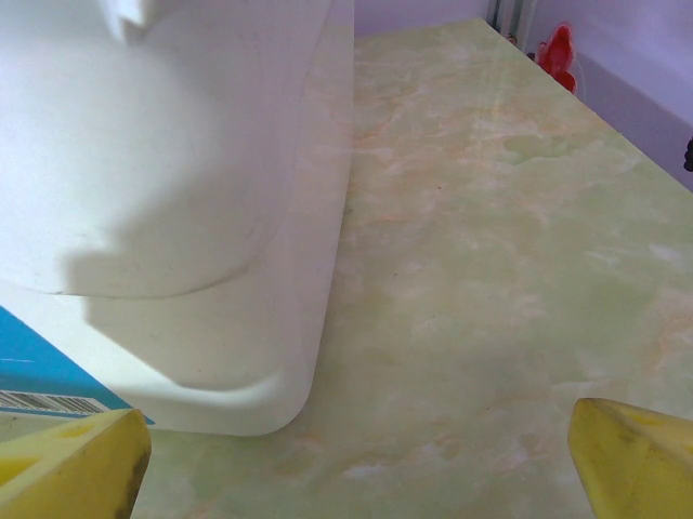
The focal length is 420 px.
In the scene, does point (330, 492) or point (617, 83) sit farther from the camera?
point (617, 83)

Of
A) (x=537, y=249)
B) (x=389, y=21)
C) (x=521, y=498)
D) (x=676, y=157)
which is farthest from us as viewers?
(x=389, y=21)

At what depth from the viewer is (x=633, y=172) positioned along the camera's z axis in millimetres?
245

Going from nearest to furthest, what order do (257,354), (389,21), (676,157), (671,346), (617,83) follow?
(257,354) < (671,346) < (676,157) < (617,83) < (389,21)

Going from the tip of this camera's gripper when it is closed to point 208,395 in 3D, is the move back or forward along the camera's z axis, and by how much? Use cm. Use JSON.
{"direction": "forward", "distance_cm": 2.4}

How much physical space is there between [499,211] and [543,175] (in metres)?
0.044

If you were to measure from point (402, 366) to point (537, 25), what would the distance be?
1.264 feet

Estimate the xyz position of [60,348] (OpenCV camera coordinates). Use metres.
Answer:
(-0.067, 0.021, 0.097)

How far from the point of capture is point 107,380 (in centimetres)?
11.2

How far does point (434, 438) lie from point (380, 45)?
34.4cm

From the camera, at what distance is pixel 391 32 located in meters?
0.397

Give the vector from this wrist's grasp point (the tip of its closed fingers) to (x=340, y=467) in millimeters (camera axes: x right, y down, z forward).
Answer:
(-5, 37, 56)

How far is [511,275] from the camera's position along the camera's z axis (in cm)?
20.1

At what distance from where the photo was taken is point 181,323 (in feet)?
0.269

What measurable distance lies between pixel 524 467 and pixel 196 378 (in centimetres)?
11.5

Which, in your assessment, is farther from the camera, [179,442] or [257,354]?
[179,442]

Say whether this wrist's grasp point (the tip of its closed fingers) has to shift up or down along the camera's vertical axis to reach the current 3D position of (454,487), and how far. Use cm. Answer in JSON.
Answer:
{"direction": "down", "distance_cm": 4.1}

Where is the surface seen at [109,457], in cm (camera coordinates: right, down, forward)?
(-4.7, 3.8, 8.1)

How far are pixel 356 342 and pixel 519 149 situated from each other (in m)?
0.172

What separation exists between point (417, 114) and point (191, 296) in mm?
262

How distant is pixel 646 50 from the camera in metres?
0.306

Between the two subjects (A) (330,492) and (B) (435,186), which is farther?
(B) (435,186)

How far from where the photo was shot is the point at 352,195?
24.5cm

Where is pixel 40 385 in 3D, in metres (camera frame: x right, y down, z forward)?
(-0.090, 0.037, 0.122)

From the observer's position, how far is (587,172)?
0.248m

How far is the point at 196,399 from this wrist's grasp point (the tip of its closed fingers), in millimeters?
54

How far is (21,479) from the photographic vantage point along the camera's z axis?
0.211 ft
